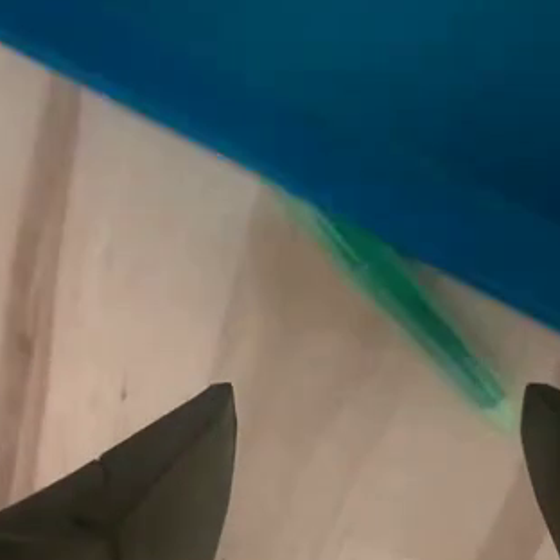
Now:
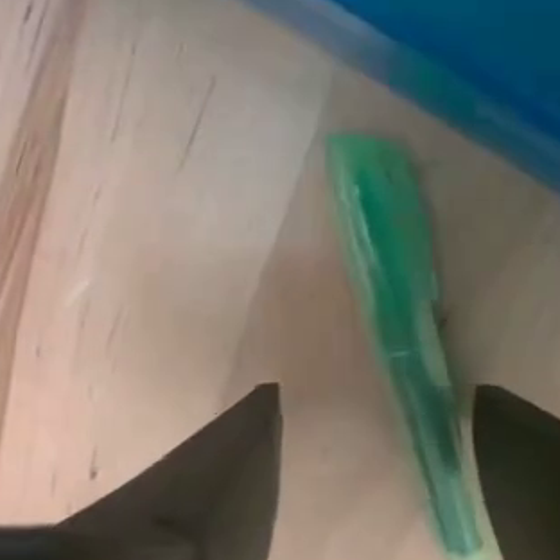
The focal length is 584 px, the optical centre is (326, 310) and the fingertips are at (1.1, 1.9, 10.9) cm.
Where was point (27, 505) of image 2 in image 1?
[73, 424]
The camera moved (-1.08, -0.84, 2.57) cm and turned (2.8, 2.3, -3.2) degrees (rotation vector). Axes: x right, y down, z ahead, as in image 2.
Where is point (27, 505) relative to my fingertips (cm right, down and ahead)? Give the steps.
Match in image 1: (73, 424)
Lens distortion: small
With the camera's turn undone = (73, 424) rotated by (-2.8, -2.3, 3.2) degrees = (35, 441)
Parallax in y = 441 - 505 = -64 px
Pixels from centre = 441 - 310 = 131 px
Depth = (focal length * move down - pixels from centre * move ahead) / parallax = (584 * (-0.84) - 131 * 2.57) / (-64) = (-490.56 - 336.67) / (-64) = -827.23 / (-64) = 12.9 cm
Right of the camera = (x - centre x) * depth / focal length = (27 - 326) * 12.9 / 584 = -6.6 cm
Down from the camera = (y - centre y) * depth / focal length = (505 - 310) * 12.9 / 584 = 4.3 cm
Offset = (right, down, depth) - fingertips = (-6.6, 4.3, 12.9) - (1.1, 1.9, 10.9) = (-7.7, 2.4, 2.0) cm
Is that point where the fingertips would close? no
